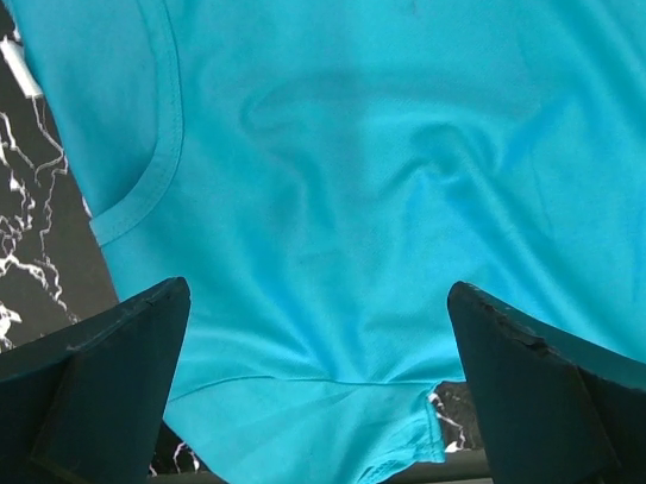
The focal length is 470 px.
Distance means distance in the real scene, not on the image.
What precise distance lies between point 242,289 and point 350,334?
0.070 meters

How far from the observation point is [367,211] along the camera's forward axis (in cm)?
26.1

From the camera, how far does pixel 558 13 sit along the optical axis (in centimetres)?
23.8

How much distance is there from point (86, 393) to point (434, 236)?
0.210 meters

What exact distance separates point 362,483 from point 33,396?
272 mm

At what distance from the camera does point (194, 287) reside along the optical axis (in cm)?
26.9

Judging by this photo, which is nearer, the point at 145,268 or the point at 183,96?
the point at 183,96

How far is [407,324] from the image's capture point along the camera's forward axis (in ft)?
0.921

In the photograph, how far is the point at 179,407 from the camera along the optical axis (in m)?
0.296

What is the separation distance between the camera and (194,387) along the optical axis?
289 millimetres

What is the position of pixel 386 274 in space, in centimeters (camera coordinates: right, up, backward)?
(3.7, -1.9, -27.1)

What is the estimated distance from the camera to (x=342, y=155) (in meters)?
0.253

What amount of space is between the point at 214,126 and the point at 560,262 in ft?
0.709

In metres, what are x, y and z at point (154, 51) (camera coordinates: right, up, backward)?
(-0.083, 0.094, -0.226)

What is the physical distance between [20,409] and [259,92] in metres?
0.203

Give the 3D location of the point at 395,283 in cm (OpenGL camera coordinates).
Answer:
(4.2, -2.4, -27.2)

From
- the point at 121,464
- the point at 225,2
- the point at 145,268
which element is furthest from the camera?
the point at 145,268

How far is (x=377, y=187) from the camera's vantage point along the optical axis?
25.7cm

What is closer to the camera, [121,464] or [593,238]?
[121,464]

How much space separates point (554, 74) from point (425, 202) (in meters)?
0.097

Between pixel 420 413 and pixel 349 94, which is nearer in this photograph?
pixel 349 94

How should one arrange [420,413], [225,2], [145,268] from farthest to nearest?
[420,413] → [145,268] → [225,2]

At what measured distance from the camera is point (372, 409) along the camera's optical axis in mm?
294
